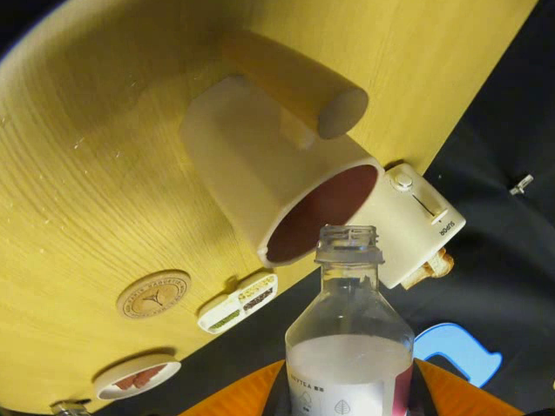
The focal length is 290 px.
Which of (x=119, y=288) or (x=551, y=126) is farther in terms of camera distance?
(x=551, y=126)

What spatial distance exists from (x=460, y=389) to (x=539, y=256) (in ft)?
3.622

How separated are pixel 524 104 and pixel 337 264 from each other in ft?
3.434

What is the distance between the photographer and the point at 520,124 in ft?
2.258

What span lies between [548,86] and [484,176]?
1.664 ft

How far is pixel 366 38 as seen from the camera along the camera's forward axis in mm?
189

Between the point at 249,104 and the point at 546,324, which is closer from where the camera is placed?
the point at 249,104

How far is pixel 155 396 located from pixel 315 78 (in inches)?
34.95

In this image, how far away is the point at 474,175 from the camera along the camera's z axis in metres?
0.913

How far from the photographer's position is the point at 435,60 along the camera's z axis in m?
0.270

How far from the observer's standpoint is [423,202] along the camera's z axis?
409 millimetres

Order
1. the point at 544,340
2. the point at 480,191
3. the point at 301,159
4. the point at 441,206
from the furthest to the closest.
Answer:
the point at 480,191
the point at 544,340
the point at 441,206
the point at 301,159

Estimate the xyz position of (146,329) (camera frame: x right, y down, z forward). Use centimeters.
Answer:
(-18.3, 16.6, 31.4)

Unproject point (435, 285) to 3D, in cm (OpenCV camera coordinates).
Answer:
(45.0, 25.6, 70.5)

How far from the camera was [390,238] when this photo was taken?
40.6 cm

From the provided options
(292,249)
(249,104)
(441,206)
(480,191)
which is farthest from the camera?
(480,191)

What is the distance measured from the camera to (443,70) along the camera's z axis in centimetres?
30.3

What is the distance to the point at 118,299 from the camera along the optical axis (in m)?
0.243

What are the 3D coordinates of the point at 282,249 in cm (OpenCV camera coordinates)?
(0.2, 2.6, 15.5)

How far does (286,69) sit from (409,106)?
321 millimetres

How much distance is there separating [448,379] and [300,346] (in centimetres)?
6.9

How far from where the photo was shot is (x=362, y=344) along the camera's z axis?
0.096m

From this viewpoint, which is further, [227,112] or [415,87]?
[415,87]
